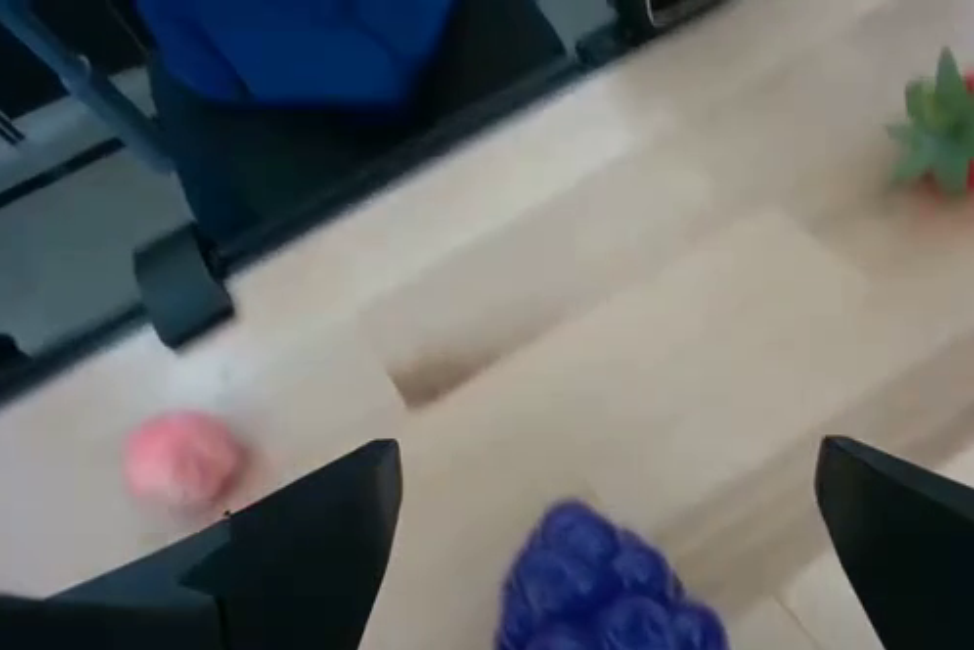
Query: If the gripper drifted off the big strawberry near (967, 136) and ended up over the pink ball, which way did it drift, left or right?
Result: left
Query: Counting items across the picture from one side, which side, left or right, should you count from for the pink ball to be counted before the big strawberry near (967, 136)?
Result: left
